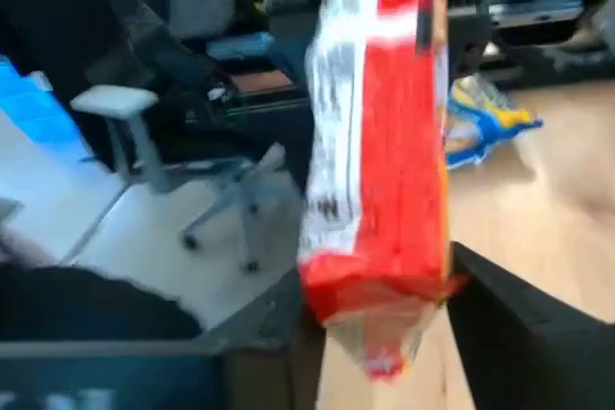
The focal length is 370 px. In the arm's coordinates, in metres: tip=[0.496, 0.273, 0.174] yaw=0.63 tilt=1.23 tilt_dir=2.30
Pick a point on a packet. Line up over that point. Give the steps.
Packet: pixel (379, 194)
Spot straight below the gripper: (382, 270)
Offset right in the image ≈ 0.007 m
Offset up in the image ≈ -0.011 m (as if seen from straight overhead; perspective puts the point's pixel above the landing spot)
Image right, in the arm's axes = (cos(yaw), sin(yaw)) = (cos(0.63), sin(0.63)) = (0.808, 0.589)
Image up, in the arm's axes = (-sin(yaw), cos(yaw)) = (-0.589, 0.808)
Move = offset right × image right + offset up × image up = 0.007 × (0.808, 0.589) + (-0.011) × (-0.589, 0.808) = (0.012, -0.005) m
Goal = tip + move = (0.496, 0.273) + (0.012, -0.005) = (0.508, 0.268) m
Distance to move = √(0.012² + (-0.005)²) = 0.013 m
Lined up before moving (within 0.02 m)? 0.013 < 0.02, so yes
